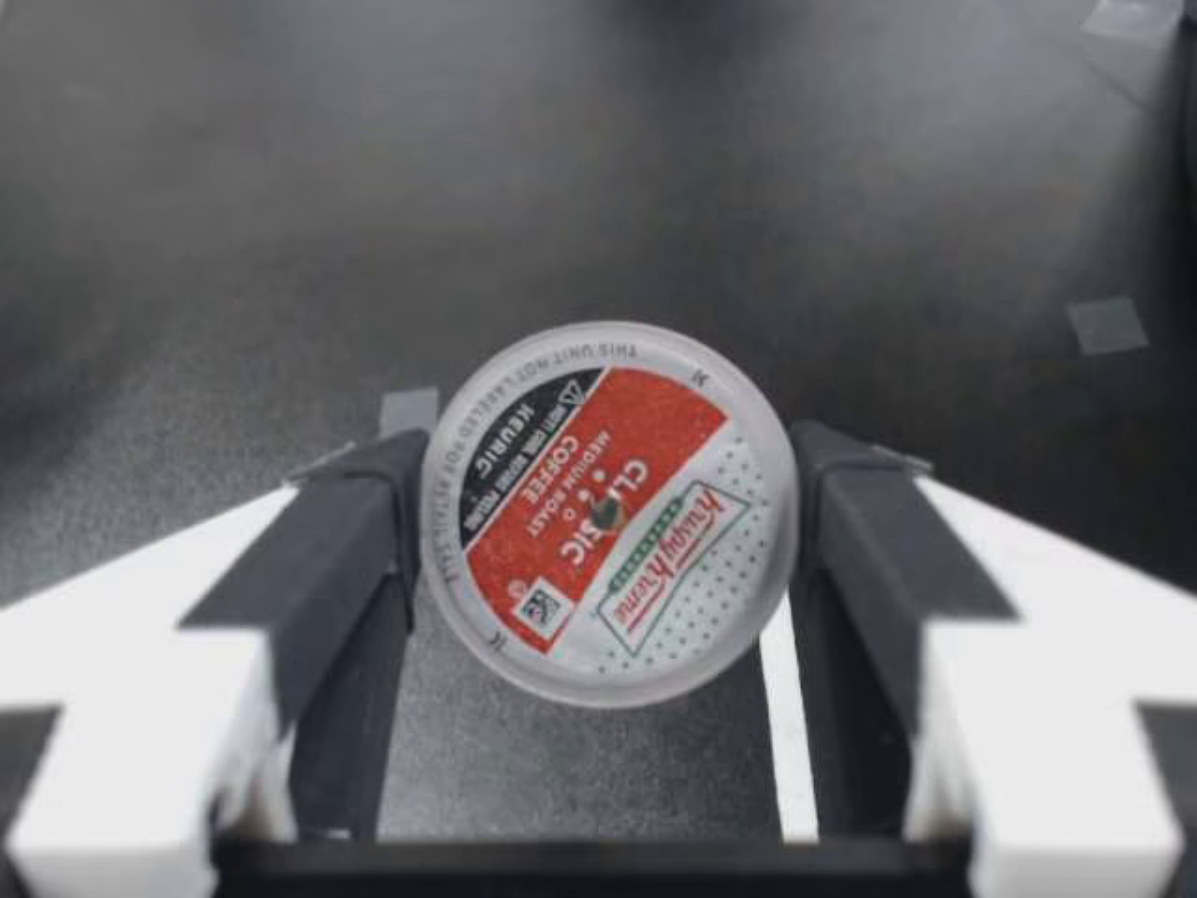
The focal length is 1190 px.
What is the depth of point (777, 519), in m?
0.115
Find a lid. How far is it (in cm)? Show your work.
Location: (608, 506)
Opposite edges: (609, 324), (609, 706)
Apparent size = 706 - 324 = 382 px
Physical size ≈ 3.8 cm
Depth = focal length * physical size / apparent size = 1190 * 3.8 / 382 = 11.8 cm
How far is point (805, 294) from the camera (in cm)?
37.9
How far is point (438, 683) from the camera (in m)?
0.328
